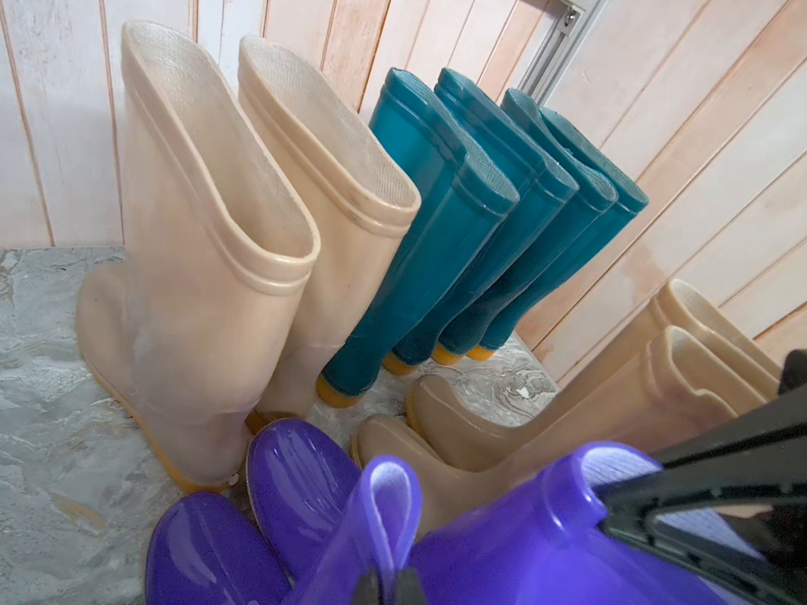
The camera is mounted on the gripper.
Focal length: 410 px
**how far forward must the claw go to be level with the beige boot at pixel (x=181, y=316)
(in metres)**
About 0.137m

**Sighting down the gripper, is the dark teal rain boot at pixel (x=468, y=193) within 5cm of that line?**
No

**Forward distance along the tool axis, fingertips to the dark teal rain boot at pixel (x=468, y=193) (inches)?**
About 8.9in

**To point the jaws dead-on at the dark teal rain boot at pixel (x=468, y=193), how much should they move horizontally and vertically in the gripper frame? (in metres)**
Right 0.054m, up 0.057m

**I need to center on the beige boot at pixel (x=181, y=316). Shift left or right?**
Left

